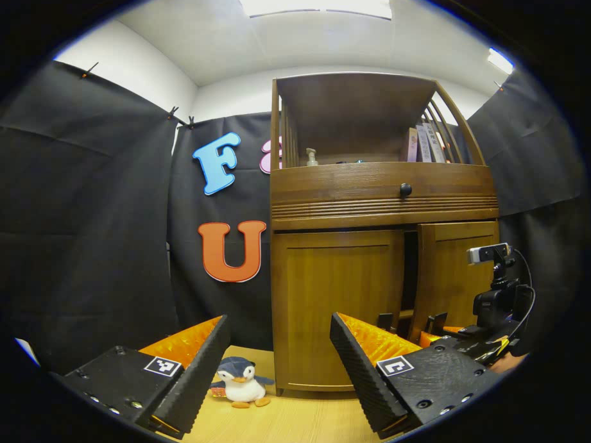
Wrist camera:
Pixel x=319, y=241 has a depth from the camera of 15.1 inches.
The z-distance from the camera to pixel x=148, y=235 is 26.8 inches.
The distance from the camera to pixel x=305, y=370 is 15.1 inches.
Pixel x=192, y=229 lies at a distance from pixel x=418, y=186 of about 33.5 inches.
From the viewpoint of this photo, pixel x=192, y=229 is 32.3 inches away.
